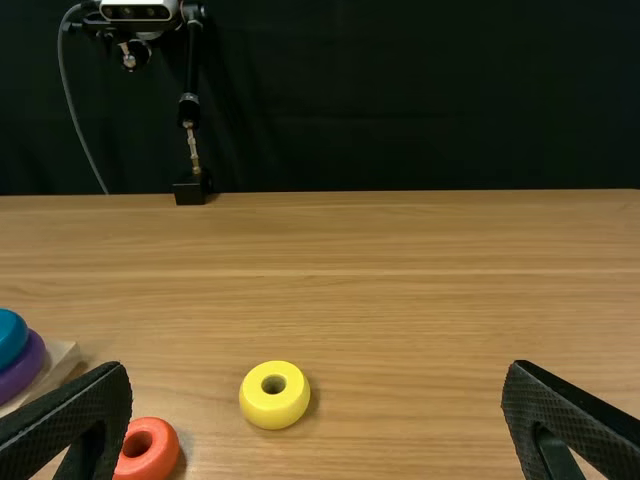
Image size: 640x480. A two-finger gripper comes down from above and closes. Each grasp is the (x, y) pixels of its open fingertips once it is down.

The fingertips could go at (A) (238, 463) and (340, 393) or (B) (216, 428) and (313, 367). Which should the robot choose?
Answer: B

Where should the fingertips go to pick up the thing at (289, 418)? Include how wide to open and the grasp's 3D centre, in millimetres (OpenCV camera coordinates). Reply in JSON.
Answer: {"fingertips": [[226, 410], [325, 393]], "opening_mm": 70, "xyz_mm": [-26, 113, 274]}

